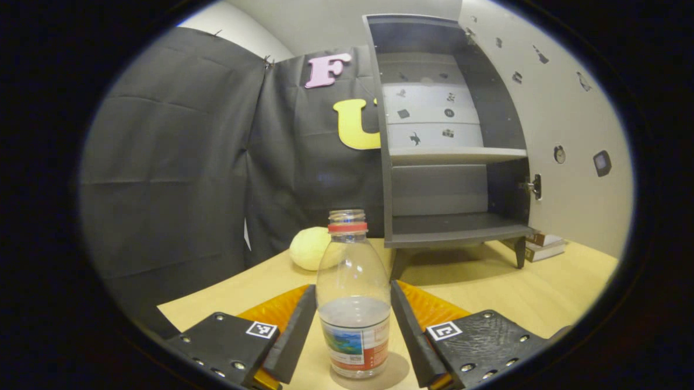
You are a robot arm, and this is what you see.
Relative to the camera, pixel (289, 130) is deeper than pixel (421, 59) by 0.337 metres.
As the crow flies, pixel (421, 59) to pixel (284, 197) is 1.056 metres.
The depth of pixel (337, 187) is 0.870 metres.
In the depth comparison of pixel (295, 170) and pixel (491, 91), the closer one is pixel (491, 91).
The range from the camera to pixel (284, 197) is 0.959 metres.
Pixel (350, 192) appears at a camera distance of 0.863 metres.
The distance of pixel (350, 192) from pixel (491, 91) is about 0.760 metres.
